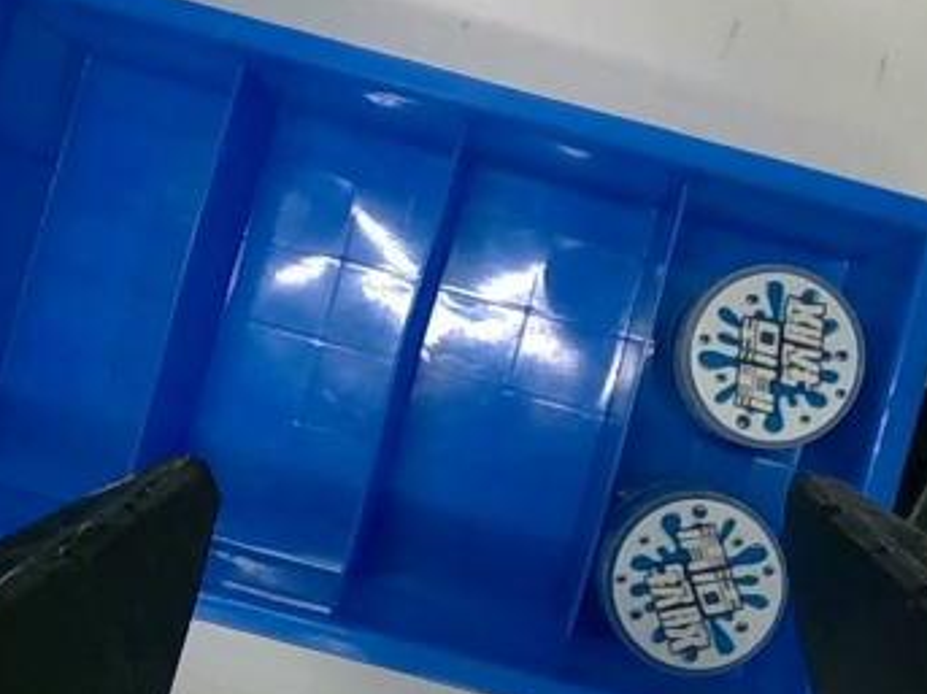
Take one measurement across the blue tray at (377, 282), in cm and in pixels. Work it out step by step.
Actual size ~ 19.5 cm
Opposite edges: (314, 647), (467, 79)
Size in pixels = sqrt((467 - 314)**2 + (647 - 79)**2) = 588 px
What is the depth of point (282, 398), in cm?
43.0
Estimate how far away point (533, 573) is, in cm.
43.1
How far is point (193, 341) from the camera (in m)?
0.404
